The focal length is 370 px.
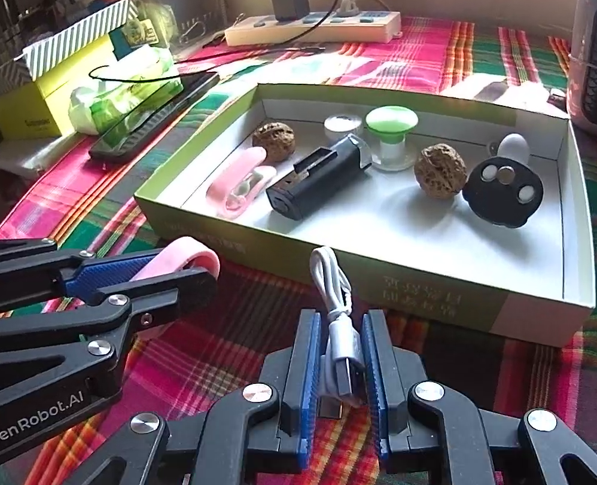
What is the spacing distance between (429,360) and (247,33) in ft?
1.64

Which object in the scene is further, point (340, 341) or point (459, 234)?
point (459, 234)

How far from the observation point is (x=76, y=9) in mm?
496

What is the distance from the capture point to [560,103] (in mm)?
251

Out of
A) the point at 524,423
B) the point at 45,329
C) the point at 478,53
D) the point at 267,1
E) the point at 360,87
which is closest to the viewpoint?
the point at 524,423

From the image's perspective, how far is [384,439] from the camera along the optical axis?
0.231 ft

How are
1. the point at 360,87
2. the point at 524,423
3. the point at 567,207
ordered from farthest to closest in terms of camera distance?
the point at 360,87
the point at 567,207
the point at 524,423

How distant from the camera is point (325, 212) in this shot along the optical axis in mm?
215

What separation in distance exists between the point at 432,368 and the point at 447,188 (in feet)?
0.33

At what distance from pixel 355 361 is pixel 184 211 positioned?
12.2 centimetres

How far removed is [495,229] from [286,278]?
11.6 cm

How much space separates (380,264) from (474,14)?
52.2cm

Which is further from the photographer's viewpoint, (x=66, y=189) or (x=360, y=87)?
(x=66, y=189)

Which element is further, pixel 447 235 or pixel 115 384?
pixel 447 235

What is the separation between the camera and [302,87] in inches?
10.50

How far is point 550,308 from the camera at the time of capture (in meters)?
0.11

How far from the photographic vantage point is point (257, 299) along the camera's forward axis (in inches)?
7.31

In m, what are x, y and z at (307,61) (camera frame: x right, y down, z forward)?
(0.007, -0.205, 0.384)

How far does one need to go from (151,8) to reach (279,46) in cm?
26.2

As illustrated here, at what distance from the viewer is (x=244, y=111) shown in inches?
10.89

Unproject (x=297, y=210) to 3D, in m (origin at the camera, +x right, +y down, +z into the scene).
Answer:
(-0.001, -0.018, 0.204)

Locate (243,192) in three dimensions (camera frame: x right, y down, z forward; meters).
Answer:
(-0.034, -0.030, 0.222)

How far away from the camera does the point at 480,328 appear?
143 millimetres
